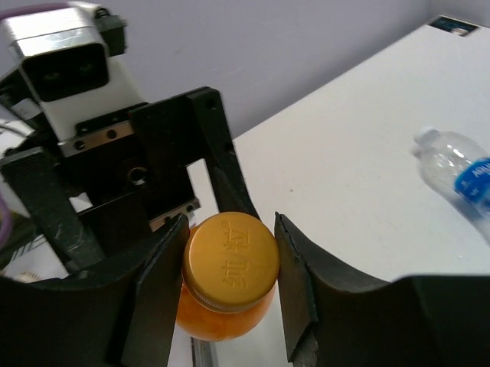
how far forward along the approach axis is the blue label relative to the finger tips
About 5.9 inches.

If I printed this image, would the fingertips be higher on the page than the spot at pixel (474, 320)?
Yes.

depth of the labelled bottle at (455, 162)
Roughly 16.2 inches.

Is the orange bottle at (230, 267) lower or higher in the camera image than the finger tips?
The orange bottle at (230, 267) is lower in the camera image.

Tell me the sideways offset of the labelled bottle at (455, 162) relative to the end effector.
About 11.7 inches right, I think.

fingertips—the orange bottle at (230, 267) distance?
I estimate 1.3 inches.

